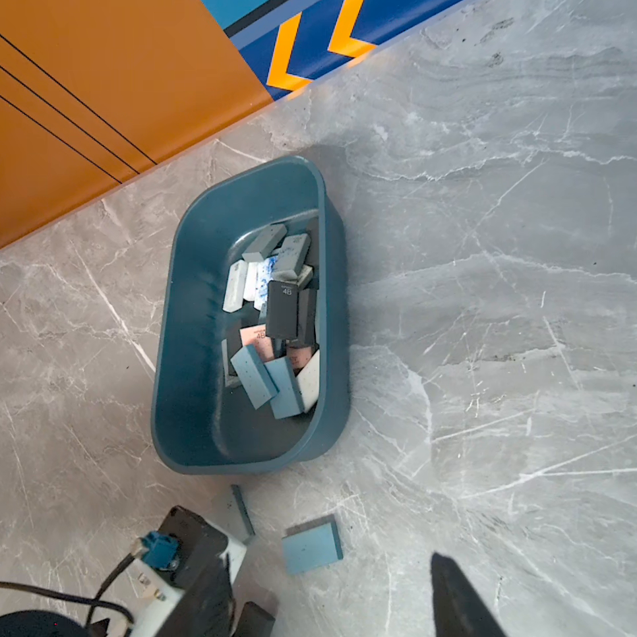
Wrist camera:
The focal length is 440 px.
What about the dark teal storage box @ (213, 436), within 20 cm of the jaw tips?
No

Is the blue eraser @ (310, 548) inside 60 cm of the manipulator's finger tips?
Yes

Can you see if the grey eraser @ (262, 246) is left of the fingertips?
Yes

How much further along its pointing direction must the tool tip go to reach the level of the grey eraser @ (262, 246) (centimeters)? No need to be exact.
34

